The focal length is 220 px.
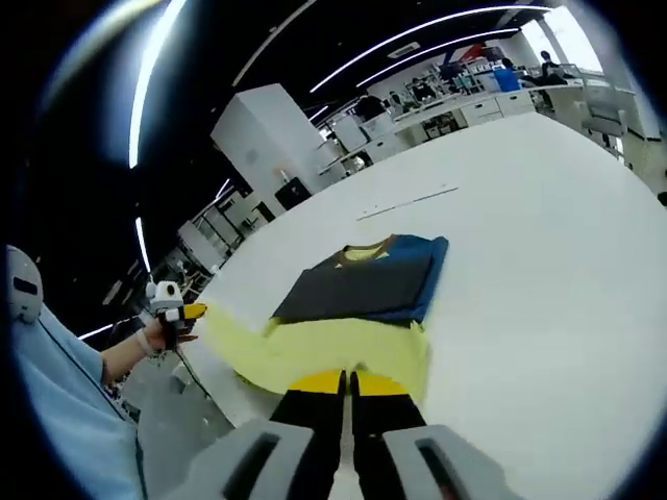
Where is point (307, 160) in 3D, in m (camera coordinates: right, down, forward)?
(-0.515, -1.455, 2.764)

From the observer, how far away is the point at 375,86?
15.520ft

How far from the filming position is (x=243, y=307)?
64.4cm

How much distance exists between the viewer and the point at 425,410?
0.541ft

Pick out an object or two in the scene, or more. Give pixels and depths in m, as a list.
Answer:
- yellow hem (323, 354): 0.286 m

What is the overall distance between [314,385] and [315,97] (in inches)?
250.45

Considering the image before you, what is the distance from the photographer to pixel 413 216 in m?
0.451

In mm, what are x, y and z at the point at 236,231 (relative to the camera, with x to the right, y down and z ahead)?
(-3088, -973, 5632)

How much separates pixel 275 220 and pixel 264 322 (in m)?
1.287

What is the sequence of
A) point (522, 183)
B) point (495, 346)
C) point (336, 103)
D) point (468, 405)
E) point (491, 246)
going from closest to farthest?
point (468, 405) < point (495, 346) < point (491, 246) < point (522, 183) < point (336, 103)

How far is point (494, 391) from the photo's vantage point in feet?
0.454

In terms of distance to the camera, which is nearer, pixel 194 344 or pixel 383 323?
pixel 383 323

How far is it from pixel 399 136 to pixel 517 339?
244.0 centimetres

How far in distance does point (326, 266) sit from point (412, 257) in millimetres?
211

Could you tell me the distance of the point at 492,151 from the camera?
454 millimetres

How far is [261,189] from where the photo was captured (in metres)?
3.059

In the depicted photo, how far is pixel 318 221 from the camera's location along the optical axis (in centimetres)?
84.4

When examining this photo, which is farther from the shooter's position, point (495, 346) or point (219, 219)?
point (219, 219)
